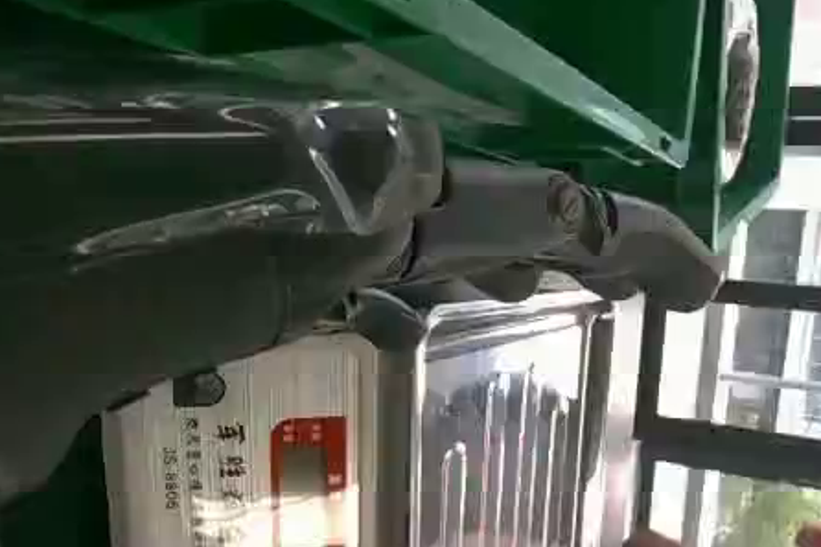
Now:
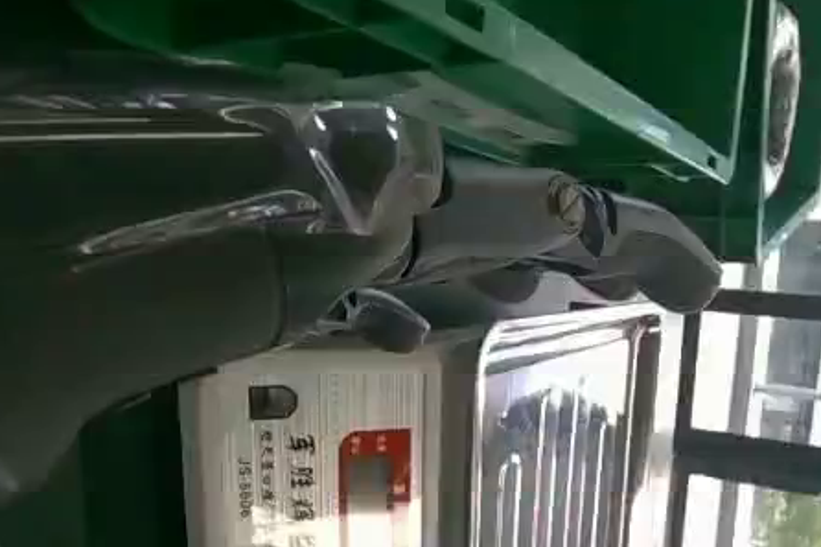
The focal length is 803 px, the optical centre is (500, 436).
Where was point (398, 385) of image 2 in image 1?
[332, 371]
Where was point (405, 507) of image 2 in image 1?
[341, 497]
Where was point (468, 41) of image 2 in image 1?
[401, 12]
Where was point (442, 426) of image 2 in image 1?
[379, 412]
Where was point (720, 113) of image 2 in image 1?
[674, 96]
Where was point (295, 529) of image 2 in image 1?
[225, 521]
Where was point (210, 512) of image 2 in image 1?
[135, 505]
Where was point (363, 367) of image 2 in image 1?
[296, 353]
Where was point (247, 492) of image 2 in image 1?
[173, 483]
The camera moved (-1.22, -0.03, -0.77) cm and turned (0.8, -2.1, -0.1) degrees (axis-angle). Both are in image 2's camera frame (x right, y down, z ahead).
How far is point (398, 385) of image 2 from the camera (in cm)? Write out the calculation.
Same point in image 1: (332, 371)
Lens distortion: small
With the camera's turn undone = (332, 371) rotated by (-0.8, 2.1, 0.1) degrees = (363, 382)
Disparity in x = 363 - 398 = -35 px
Pixels from centre = 363 - 500 = -137 px
Depth = (focal length · move right - pixels from centre · move ahead) / disparity = (803 · (-1.22) - (-137) · (-0.77)) / (-35) = (-979.66 - 105.49) / (-35) = -1085.15 / (-35) = 31.0 cm
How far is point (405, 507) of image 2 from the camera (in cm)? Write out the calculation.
Same point in image 1: (341, 497)
Lens distortion: small
With the camera's turn undone = (341, 497) rotated by (-0.8, 2.1, 0.1) degrees = (371, 508)
Disparity in x = 371 - 405 = -34 px
Pixels from centre = 371 - 500 = -129 px
Depth = (focal length · move right - pixels from centre · move ahead) / disparity = (803 · (-1.22) - (-129) · (-0.77)) / (-34) = (-979.66 - 99.33) / (-34) = -1078.99 / (-34) = 31.7 cm
